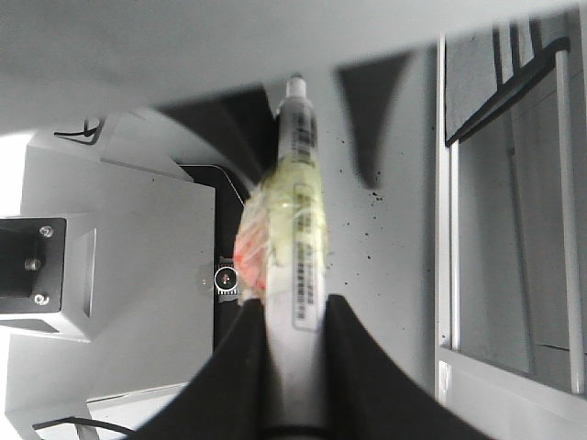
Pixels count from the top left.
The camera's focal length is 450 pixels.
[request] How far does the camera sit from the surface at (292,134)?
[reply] Approx. 5.6 inches.
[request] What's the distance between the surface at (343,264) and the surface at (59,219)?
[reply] Approx. 31.1 inches.
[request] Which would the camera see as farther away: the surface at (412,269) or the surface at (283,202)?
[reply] The surface at (412,269).
